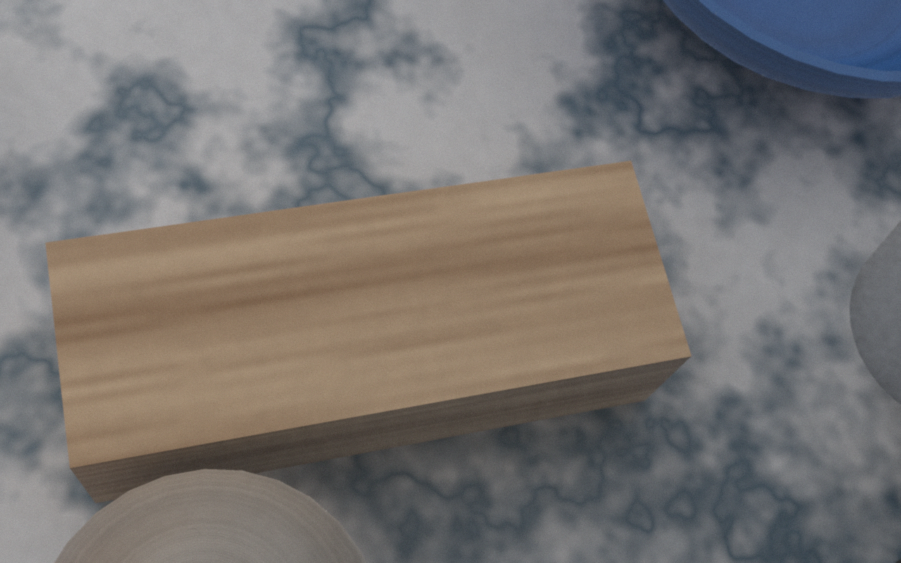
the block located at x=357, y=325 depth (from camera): 246 millimeters
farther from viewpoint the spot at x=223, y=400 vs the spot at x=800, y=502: The spot at x=800, y=502
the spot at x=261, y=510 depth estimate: 207 millimeters
